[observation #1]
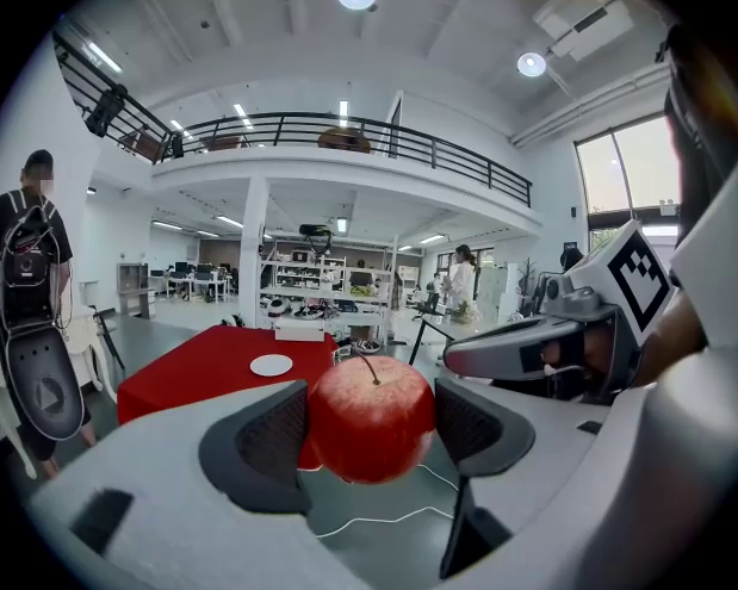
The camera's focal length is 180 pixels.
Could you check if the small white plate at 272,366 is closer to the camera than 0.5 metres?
No

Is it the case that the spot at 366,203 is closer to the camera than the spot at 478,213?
No

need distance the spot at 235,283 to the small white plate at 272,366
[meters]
7.4

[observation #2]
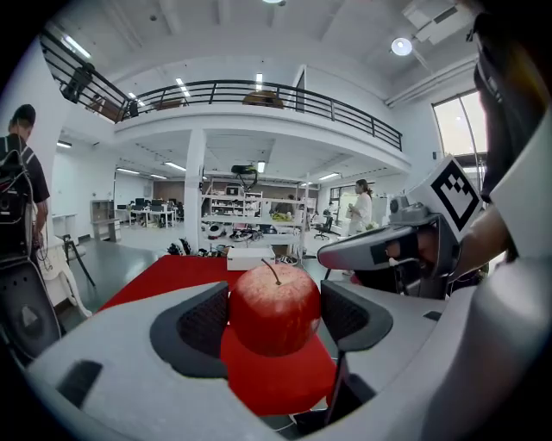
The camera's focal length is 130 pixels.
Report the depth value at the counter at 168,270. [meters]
0.5

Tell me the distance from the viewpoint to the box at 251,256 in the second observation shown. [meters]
0.6

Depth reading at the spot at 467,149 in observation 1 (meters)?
2.6

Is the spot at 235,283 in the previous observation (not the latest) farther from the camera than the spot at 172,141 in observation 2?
Yes

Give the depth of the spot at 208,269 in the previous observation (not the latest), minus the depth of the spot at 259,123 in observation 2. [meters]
2.7

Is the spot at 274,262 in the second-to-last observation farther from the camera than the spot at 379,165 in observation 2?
No

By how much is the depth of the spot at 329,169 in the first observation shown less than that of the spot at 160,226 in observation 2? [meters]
2.4

